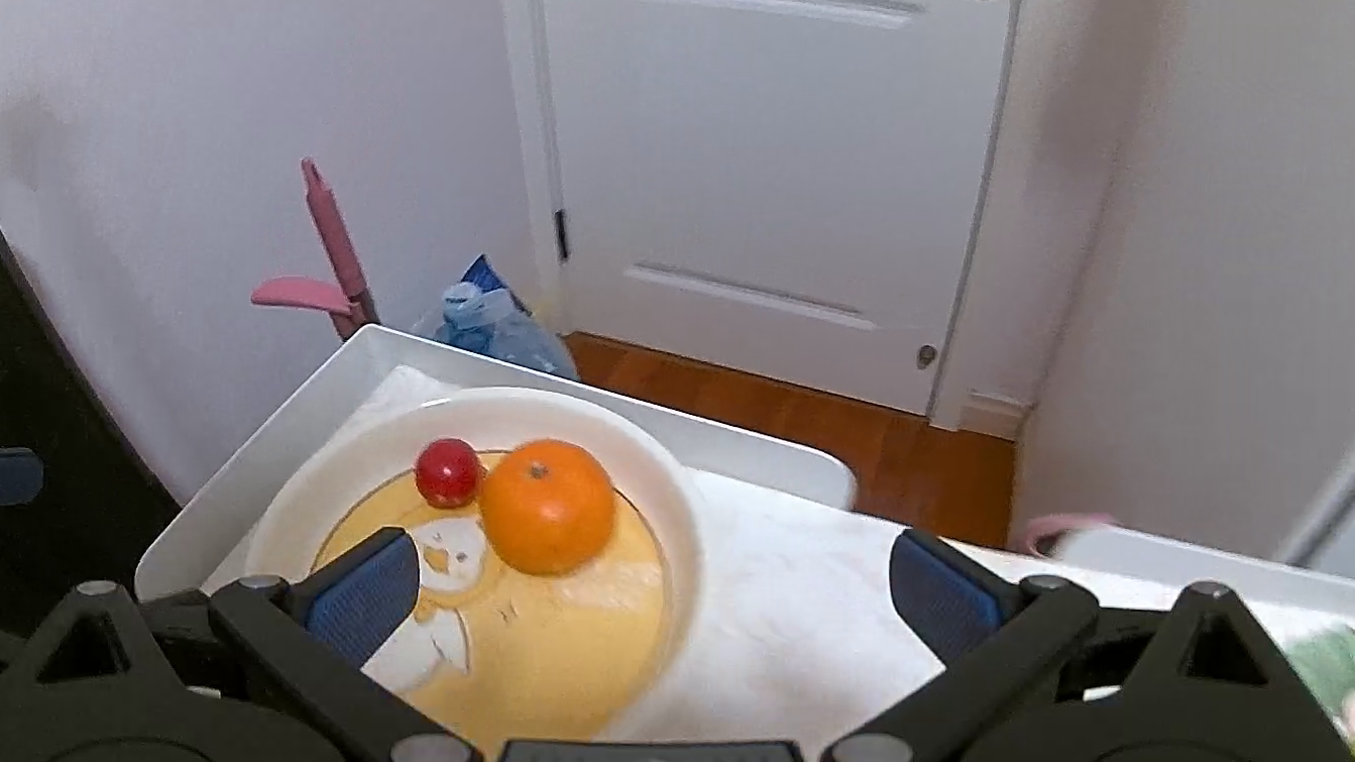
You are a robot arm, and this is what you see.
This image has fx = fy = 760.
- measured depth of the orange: 297 mm
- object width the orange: 57 mm
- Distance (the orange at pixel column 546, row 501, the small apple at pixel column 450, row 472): 61 mm
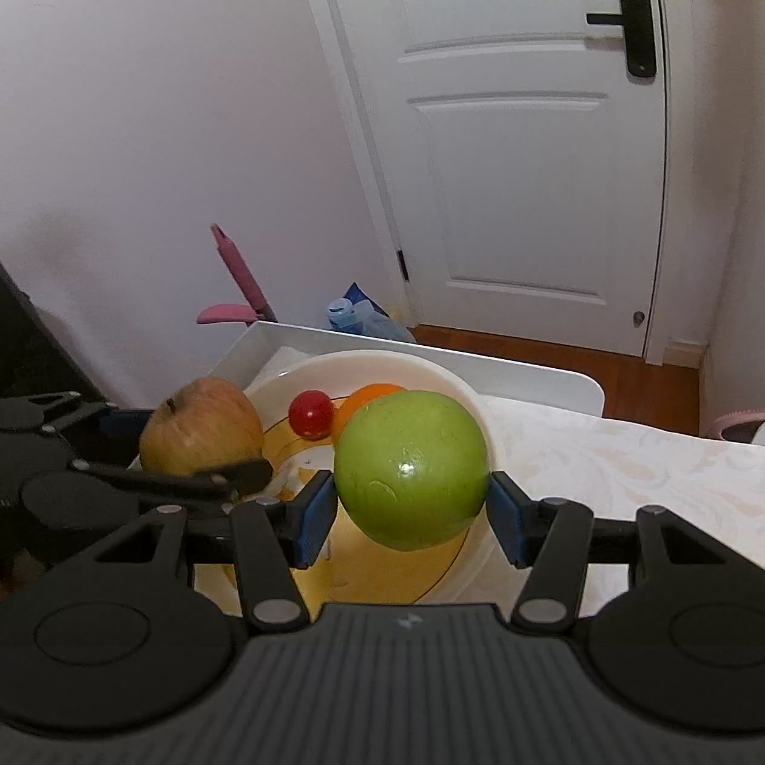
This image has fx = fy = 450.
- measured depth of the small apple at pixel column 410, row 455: 121 mm
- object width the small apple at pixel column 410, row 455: 45 mm
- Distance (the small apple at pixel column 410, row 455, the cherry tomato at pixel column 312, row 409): 176 mm
